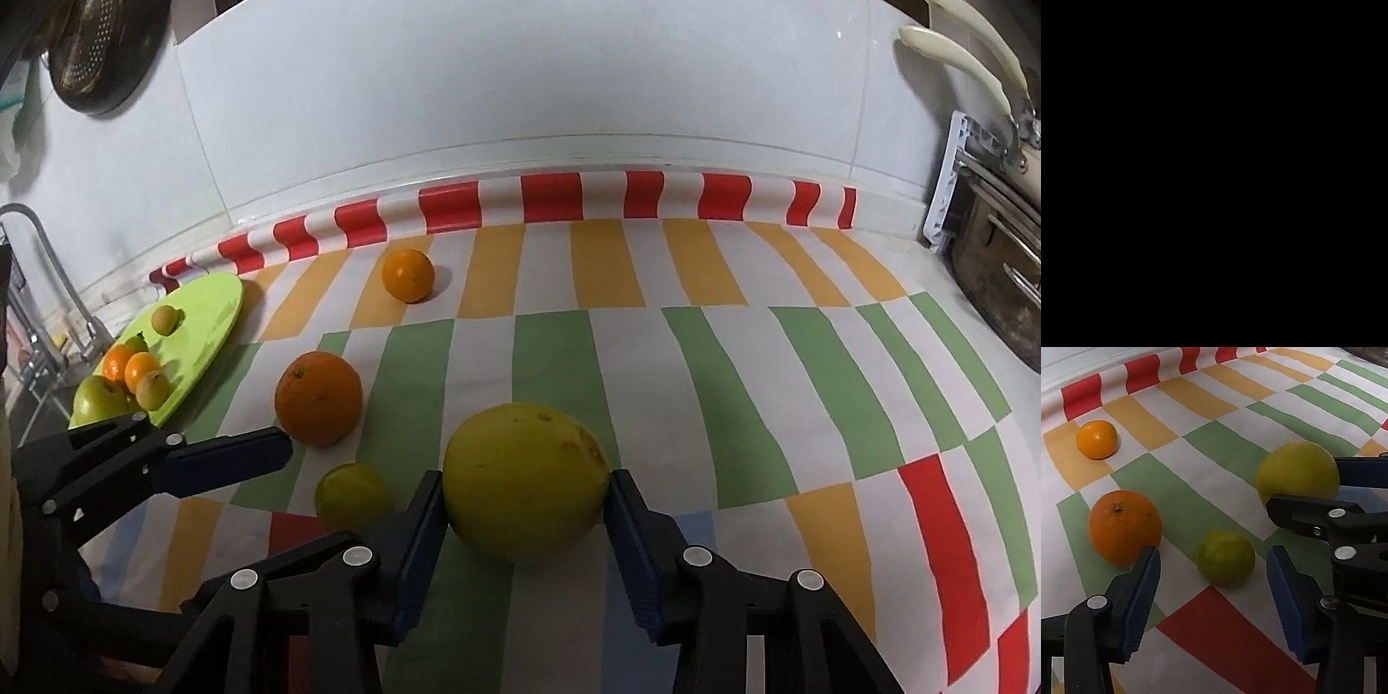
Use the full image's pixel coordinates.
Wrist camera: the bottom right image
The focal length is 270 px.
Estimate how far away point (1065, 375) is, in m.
0.238
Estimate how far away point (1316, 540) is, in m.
0.154
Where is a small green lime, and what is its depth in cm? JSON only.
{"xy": [1226, 558], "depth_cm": 12.5}
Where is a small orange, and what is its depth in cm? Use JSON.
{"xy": [1097, 439], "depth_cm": 19.4}
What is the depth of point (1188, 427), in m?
0.239
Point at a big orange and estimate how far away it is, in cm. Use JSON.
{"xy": [1125, 527], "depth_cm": 12.6}
